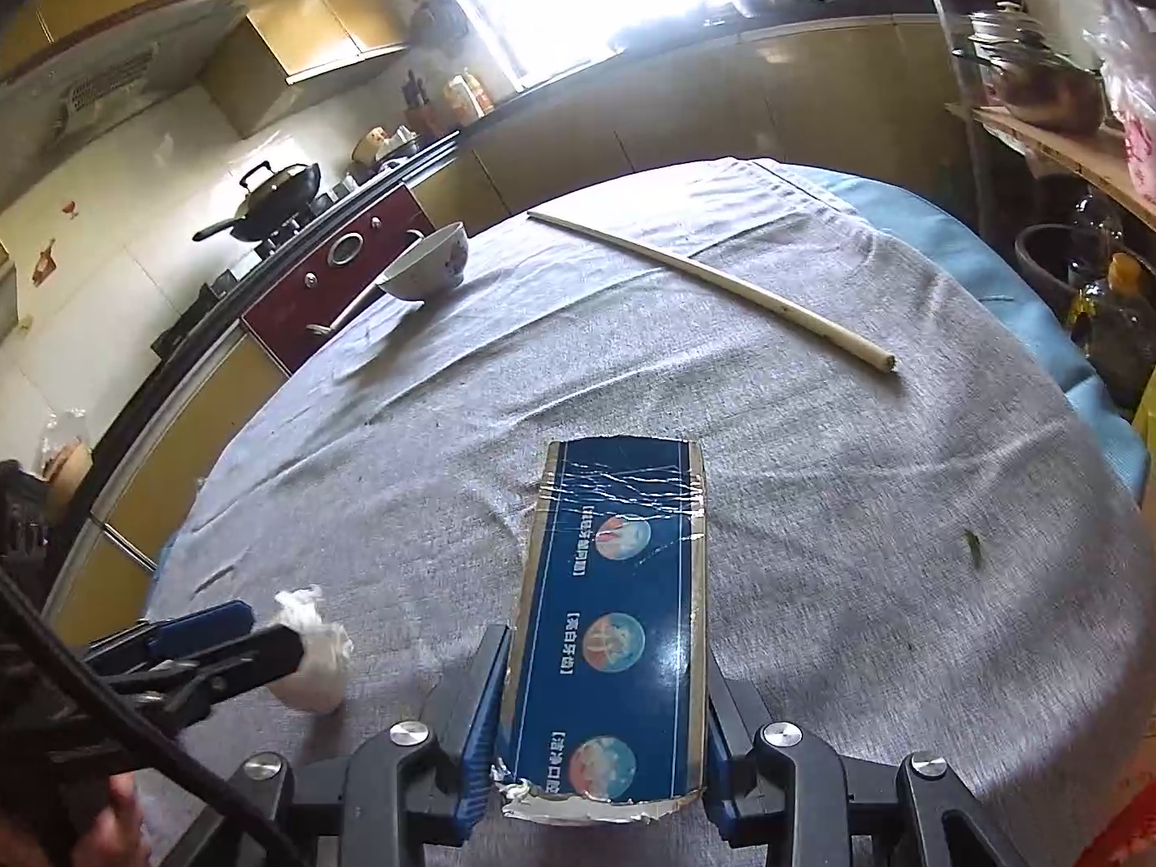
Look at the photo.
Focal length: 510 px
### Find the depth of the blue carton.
around 82 mm

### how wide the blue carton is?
around 36 mm

